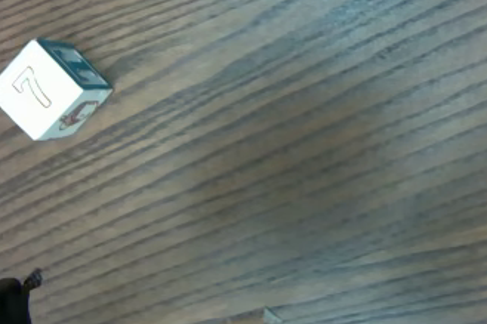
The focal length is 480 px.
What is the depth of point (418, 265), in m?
0.213
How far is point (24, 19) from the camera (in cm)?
21.8
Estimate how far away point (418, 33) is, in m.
0.203
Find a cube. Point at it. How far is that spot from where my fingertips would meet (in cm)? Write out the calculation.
Where the fingertips would meet: pixel (281, 309), depth ≈ 9.5 cm
Cube: pixel (48, 89), depth ≈ 18.9 cm
Forward = object depth - fingertip depth = 18.9 - 9.5 = 9.4 cm
Right of the fingertips ≈ -9.2 cm
Down from the fingertips ≈ -5.2 cm
Distance = √(forward² + right² + down²) = √(9.4² + (-9.2)² + (-5.2)²) = 14.1 cm
